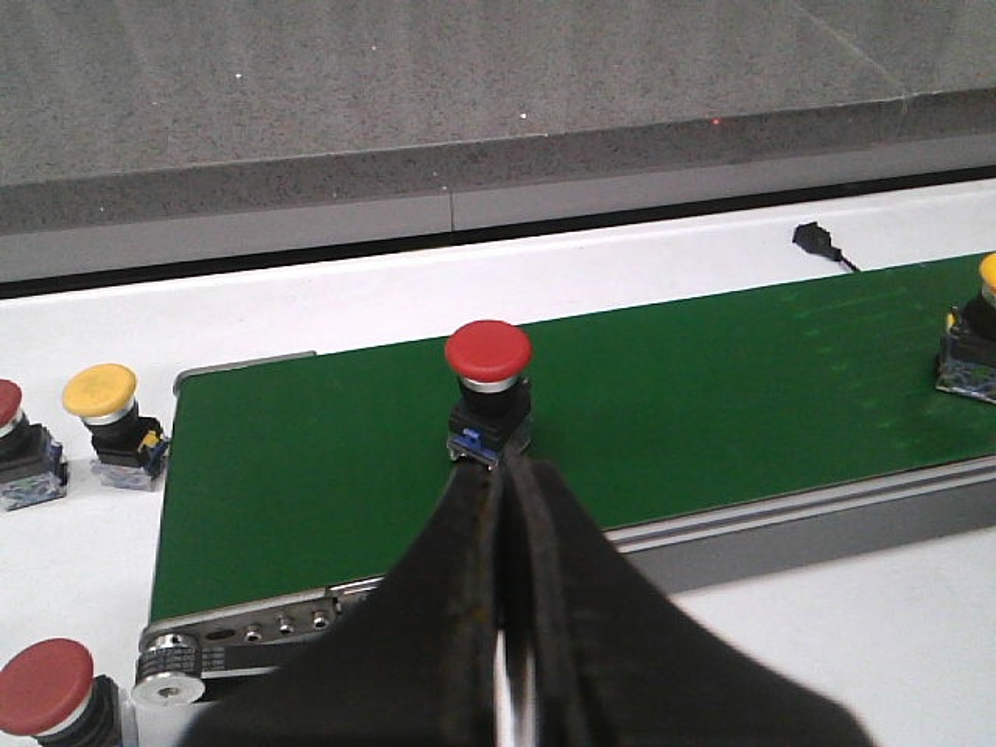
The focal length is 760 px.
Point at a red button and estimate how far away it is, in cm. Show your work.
Location: (489, 350)
Opposite edges: (445, 351), (531, 351)
Size in the image = 531 − 445 = 86 px
Actual size ≈ 3.8 cm
Distance = focal length × actual size ÷ size in the image = 760 × 3.8 ÷ 86 = 33.6 cm
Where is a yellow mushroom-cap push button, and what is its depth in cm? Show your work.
Location: (129, 442)
Opposite edges: (90, 367), (146, 489)
Size in the image = √((146 − 90)² + (489 − 367)²) = 134 px
Actual size ≈ 8.0 cm
Distance = focal length × actual size ÷ size in the image = 760 × 8.0 ÷ 134 = 45.4 cm
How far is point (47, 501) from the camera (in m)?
0.453
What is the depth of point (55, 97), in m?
0.631
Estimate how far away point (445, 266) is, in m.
0.615
